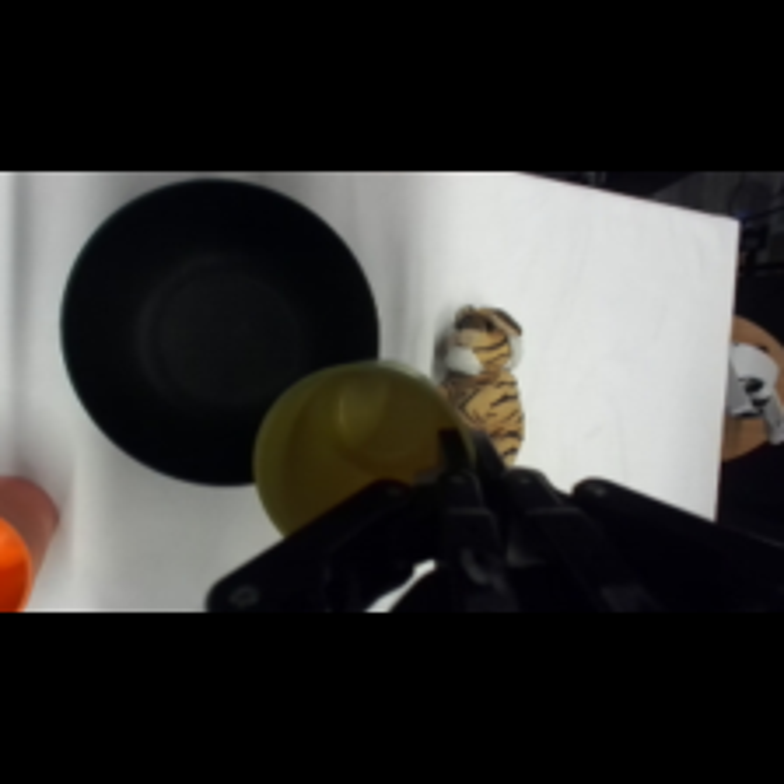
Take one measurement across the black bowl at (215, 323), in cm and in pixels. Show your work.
Physical size ≈ 17.2 cm
Opposite edges: (103, 427), (313, 216)
Size in the image = √((313 - 103)² + (427 - 216)²) = 298 px
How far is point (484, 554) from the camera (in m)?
0.082
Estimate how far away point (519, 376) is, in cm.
40.5
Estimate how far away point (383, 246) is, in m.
0.345
